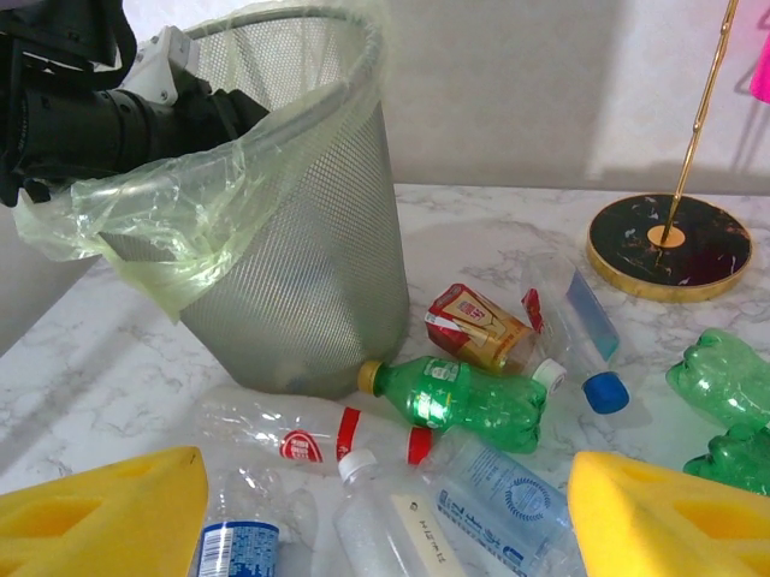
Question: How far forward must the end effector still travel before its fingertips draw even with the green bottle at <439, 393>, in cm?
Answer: Around 24.4 centimeters forward.

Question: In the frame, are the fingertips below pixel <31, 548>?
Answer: No.

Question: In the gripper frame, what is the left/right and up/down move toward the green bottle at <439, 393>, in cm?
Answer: Move 4.1 centimeters to the right and 16.2 centimeters down.

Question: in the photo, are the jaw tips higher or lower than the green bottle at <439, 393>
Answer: In the photo, the jaw tips appear lower than the green bottle at <439, 393>.

